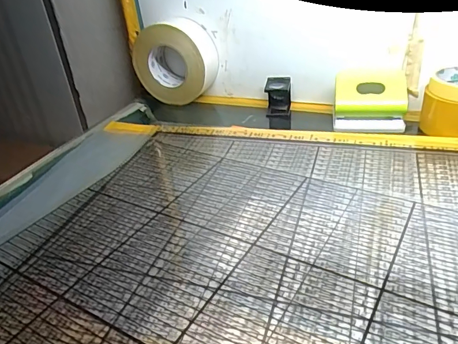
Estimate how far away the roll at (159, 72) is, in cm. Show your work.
Opposite edges: (132, 61), (218, 61)
True size ≈ 15.5 cm
Size in pixels = 218 - 132 = 86 px
Focal length ≈ 400 px
Distance from the camera = focal length * true size / size in pixels = 400 * 15.5 / 86 = 72.1 cm
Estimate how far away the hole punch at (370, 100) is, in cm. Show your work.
Opposite edges: (334, 100), (408, 100)
True size ≈ 10.9 cm
Size in pixels = 408 - 334 = 74 px
Distance from the camera = focal length * true size / size in pixels = 400 * 10.9 / 74 = 58.9 cm
